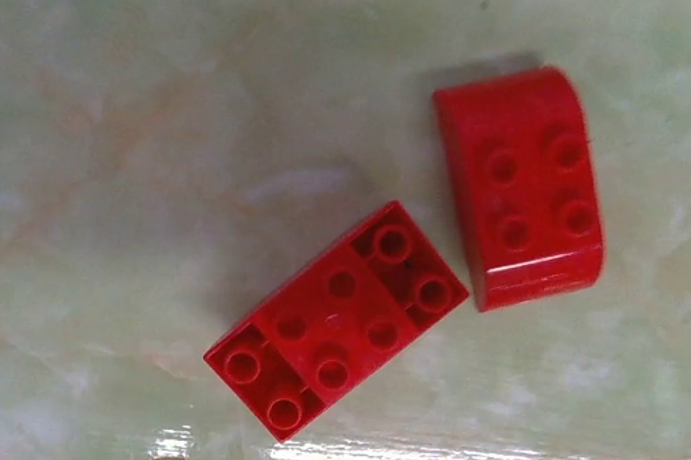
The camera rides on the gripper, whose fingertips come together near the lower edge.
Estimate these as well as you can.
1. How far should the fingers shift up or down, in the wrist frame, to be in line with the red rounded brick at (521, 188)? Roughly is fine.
3 cm up.
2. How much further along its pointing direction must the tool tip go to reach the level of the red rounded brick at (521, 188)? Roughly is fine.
6 cm.
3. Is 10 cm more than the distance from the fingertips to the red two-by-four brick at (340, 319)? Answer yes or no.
Yes.
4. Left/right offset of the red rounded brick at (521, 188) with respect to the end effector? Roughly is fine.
4 cm to the right.
